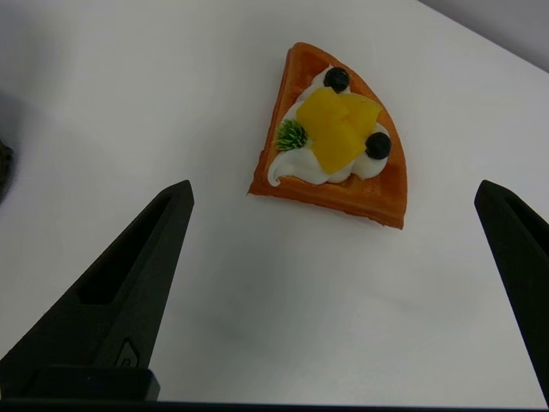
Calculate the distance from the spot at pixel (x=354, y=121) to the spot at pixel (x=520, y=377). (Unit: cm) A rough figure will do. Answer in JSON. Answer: {"result_cm": 25}
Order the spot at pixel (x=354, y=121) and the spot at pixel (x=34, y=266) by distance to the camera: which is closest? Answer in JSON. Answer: {"result": "spot at pixel (x=354, y=121)"}
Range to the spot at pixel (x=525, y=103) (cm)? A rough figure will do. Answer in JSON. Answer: {"result_cm": 31}
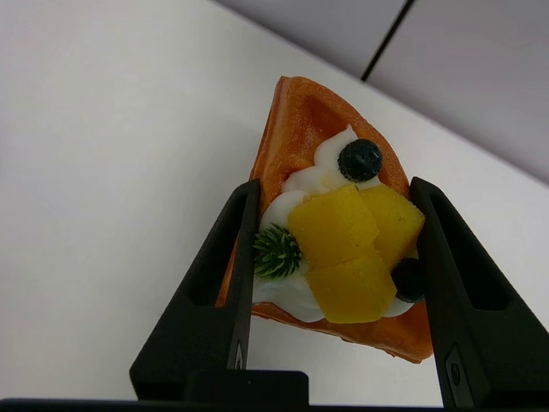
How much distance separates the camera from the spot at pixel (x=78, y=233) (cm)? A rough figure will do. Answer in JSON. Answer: {"result_cm": 26}
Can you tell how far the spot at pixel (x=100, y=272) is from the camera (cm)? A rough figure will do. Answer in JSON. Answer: {"result_cm": 25}
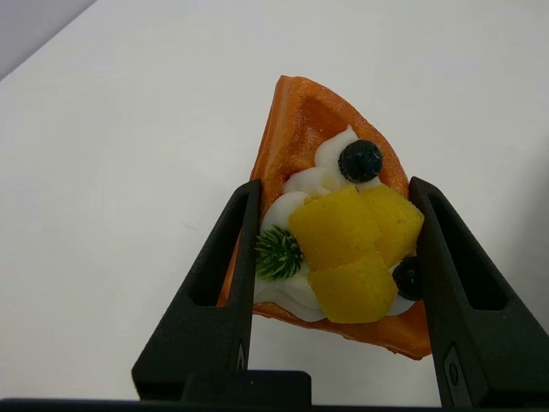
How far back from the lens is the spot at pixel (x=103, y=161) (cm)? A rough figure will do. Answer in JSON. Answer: {"result_cm": 35}
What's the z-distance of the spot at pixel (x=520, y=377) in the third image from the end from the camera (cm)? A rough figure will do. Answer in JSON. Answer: {"result_cm": 28}
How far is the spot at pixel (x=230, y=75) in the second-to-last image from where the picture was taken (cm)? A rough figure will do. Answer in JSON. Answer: {"result_cm": 28}
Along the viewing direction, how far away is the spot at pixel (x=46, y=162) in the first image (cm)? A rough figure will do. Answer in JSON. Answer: {"result_cm": 29}
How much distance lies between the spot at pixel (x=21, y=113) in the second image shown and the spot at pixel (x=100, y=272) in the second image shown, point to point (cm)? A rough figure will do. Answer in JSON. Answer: {"result_cm": 13}
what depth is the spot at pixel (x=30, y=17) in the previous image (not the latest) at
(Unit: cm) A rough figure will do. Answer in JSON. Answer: {"result_cm": 28}
